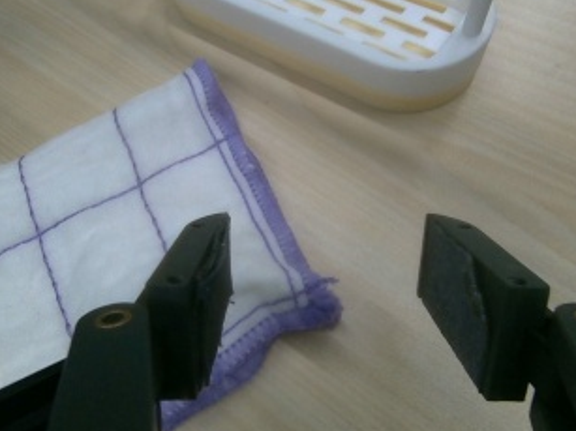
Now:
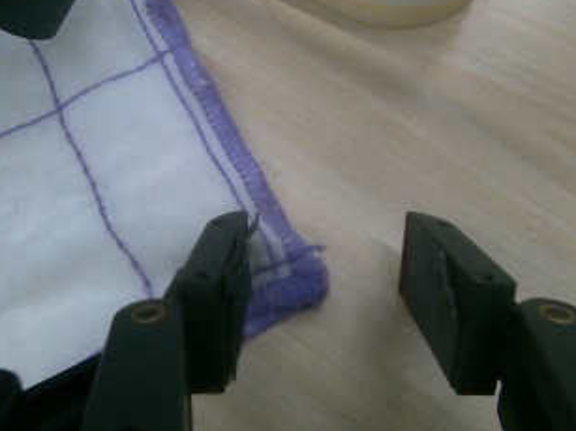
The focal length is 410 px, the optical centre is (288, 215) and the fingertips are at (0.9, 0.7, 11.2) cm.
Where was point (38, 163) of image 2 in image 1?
[124, 227]
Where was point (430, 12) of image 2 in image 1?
[432, 100]
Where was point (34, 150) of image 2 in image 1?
[121, 217]
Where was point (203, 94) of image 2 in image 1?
[251, 175]
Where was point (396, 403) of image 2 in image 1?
[404, 423]
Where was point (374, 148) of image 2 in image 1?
[386, 213]
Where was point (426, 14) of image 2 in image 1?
[429, 102]
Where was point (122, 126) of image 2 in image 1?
[188, 199]
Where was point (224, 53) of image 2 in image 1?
[266, 135]
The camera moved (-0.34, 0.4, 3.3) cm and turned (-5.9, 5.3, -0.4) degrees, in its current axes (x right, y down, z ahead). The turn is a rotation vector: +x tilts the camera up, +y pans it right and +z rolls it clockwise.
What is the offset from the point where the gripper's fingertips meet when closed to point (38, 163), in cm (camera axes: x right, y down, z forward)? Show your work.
In image 1: (124, 227)
Lens distortion: small
With the camera's turn undone = (124, 227) rotated by (5.9, -5.3, 0.4) degrees = (78, 183)
Shift in x = 78 − 38 = 40 px
Pixels from centre = 78 − 288 = -210 px
Depth = (focal length × move right − pixels from centre × move ahead) ÷ shift = (410 × (-0.34) − (-210) × 3.3) ÷ 40 = (-139.4 − (-693)) ÷ 40 = 553.6 ÷ 40 = 13.8 cm
Right of the camera = (x − centre x) × depth ÷ focal length = (38 − 288) × 13.8 ÷ 410 = -8.4 cm
Down from the camera = (y − centre y) × depth ÷ focal length = (163 − 215) × 13.8 ÷ 410 = -1.8 cm
Offset = (right, down, depth) − fingertips = (-8.4, -1.8, 13.8) − (0.9, 0.7, 11.2) = (-9.3, -2.5, 2.6) cm
Would closing now pinch that exact spot? no
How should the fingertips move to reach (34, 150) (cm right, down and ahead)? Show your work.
In image 1: (121, 217)
Lens distortion: small
With the camera's turn undone = (121, 217) rotated by (5.9, -5.3, 0.4) degrees = (74, 172)
Shift in x = 74 − 34 = 40 px
Pixels from centre = 74 − 288 = -214 px
Depth = (focal length × move right − pixels from centre × move ahead) ÷ shift = (410 × (-0.34) − (-214) × 3.3) ÷ 40 = (-139.4 − (-706.2)) ÷ 40 = 566.8 ÷ 40 = 14.2 cm
Right of the camera = (x − centre x) × depth ÷ focal length = (34 − 288) × 14.2 ÷ 410 = -8.8 cm
Down from the camera = (y − centre y) × depth ÷ focal length = (150 − 215) × 14.2 ÷ 410 = -2.3 cm
Offset = (right, down, depth) − fingertips = (-8.8, -2.3, 14.2) − (0.9, 0.7, 11.2) = (-9.7, -3.0, 3.0) cm
Would closing now pinch that exact spot? no
